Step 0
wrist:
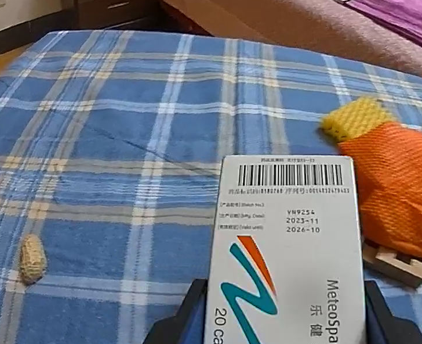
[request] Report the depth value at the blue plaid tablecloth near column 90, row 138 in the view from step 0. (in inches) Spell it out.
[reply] Ten inches
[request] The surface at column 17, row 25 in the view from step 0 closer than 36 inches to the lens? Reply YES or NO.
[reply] NO
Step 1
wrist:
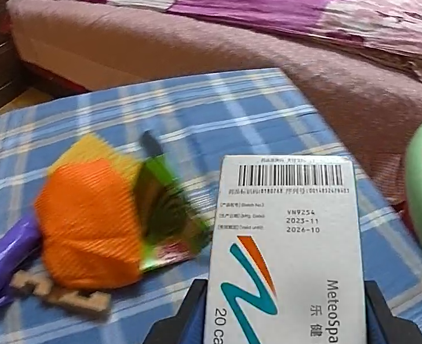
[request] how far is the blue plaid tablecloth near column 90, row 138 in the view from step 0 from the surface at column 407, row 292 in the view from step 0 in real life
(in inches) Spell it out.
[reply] Nine inches
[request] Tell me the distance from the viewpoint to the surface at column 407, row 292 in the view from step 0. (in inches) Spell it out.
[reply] Seven inches
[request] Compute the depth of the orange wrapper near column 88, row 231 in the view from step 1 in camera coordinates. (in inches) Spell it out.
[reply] Eight inches
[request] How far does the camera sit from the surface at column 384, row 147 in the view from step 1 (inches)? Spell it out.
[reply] Twenty-five inches
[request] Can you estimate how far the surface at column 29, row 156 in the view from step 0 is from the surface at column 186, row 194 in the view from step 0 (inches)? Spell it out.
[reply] Five inches
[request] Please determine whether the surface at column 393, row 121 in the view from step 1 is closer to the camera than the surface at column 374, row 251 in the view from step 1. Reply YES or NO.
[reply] NO
